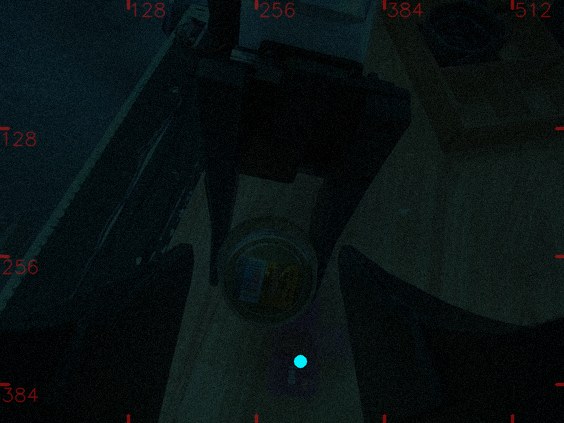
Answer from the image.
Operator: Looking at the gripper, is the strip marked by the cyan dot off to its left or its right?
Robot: Pretty sure it's right.
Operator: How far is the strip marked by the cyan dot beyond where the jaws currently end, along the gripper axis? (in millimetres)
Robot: Approximately 6 millimeters.
